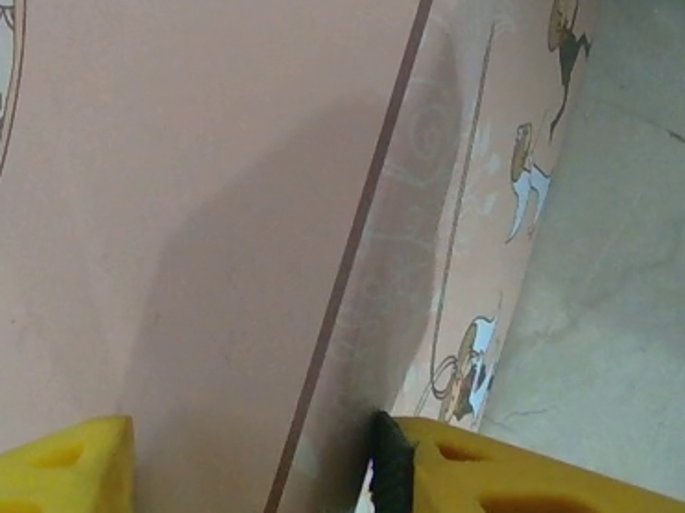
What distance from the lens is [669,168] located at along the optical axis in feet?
0.490

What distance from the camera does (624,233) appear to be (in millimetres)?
152

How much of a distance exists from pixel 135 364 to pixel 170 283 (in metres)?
0.012

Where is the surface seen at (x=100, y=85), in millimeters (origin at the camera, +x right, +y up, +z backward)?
(-37, 26, -105)

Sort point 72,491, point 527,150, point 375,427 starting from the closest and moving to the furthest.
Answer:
point 72,491 < point 375,427 < point 527,150

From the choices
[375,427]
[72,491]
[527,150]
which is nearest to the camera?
[72,491]

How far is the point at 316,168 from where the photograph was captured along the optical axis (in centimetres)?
9.1

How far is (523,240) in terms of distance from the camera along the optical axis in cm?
14.9

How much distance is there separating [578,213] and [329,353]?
8.8 cm

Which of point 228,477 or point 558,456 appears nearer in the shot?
point 228,477

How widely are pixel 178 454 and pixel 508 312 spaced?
0.277 feet

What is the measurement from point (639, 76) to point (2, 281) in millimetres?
128

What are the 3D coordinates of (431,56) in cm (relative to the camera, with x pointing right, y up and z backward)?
(1.1, 2.5, -9.0)

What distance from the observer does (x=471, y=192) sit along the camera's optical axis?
11.4 centimetres

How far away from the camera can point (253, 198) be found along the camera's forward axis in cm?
9.3

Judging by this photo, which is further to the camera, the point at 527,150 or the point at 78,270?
the point at 527,150

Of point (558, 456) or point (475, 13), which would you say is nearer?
point (475, 13)

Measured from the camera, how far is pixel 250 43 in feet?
0.316

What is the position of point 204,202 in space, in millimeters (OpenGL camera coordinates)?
(-19, 7, -95)

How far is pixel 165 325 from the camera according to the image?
9.4 centimetres

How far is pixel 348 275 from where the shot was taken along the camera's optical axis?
8.7 centimetres

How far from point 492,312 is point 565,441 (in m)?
0.033

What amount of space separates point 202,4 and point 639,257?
10.0 cm
